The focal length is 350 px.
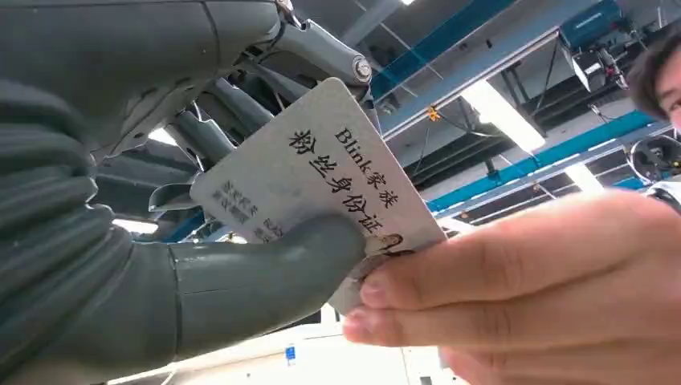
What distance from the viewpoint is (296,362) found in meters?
0.394
